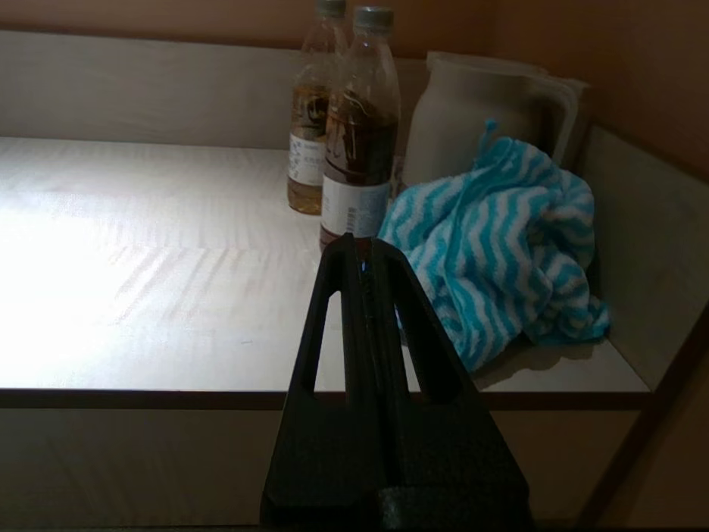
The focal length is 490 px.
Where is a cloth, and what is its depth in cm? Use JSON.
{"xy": [488, 228], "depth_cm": 35.9}
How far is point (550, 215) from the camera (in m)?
0.367
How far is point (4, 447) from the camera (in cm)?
36.1
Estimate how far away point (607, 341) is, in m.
0.422
